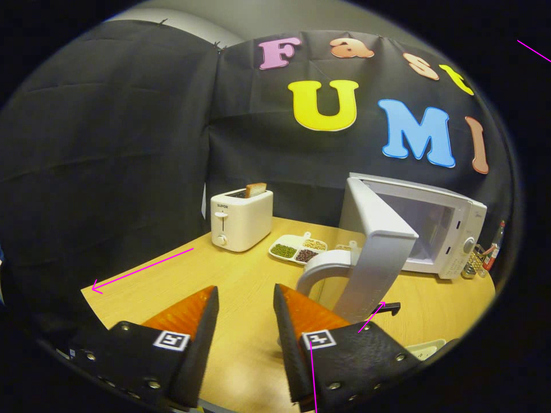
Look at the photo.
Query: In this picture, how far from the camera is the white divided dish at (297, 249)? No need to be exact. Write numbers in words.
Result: fifty-two centimetres
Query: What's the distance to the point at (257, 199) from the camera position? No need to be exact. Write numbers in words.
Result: forty-eight centimetres
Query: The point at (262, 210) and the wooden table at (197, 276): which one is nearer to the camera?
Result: the wooden table at (197, 276)
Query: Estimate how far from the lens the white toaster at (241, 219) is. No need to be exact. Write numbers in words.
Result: forty-five centimetres
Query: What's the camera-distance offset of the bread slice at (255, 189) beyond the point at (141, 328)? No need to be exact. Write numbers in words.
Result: forty-six centimetres
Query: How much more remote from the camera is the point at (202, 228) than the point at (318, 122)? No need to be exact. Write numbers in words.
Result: twenty-one centimetres
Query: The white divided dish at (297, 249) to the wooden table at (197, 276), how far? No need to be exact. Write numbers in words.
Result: twenty-eight centimetres
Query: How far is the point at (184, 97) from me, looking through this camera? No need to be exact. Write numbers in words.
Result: sixty-four centimetres
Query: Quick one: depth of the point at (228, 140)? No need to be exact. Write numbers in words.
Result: eighty-four centimetres
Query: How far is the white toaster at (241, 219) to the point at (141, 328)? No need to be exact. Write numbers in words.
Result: forty centimetres
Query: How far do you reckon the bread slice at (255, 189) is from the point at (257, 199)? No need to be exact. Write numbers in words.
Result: four centimetres
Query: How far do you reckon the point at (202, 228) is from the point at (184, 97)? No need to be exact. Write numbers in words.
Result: seventy-six centimetres
